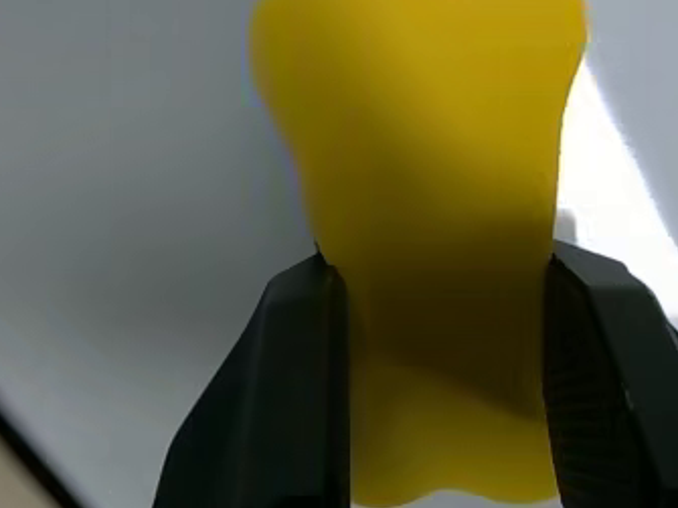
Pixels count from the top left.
What's the depth of the spot at pixel column 401, row 86 in this frame (m)?
0.083 metres
What's the depth of the eraser at column 421, row 146 in this frame (m)?
0.086 metres
What's the depth of the spot at pixel column 563, row 296 in this frame (m)?
0.084 metres
What's the depth of the spot at pixel column 666, row 138 in this frame (m)?
0.109 metres
What's the depth of the spot at pixel column 648, row 314 in this frame (m)?
0.075 metres
What's the depth of the spot at pixel column 539, row 316 in this frame (m)?
0.091 metres
What's the distance from my viewpoint to the spot at pixel column 341, row 391 (m)?
0.075 metres
How far would I have to move to get from the spot at pixel column 539, row 316 to the eraser at column 421, row 146 in a straight line (m)?
0.024 metres
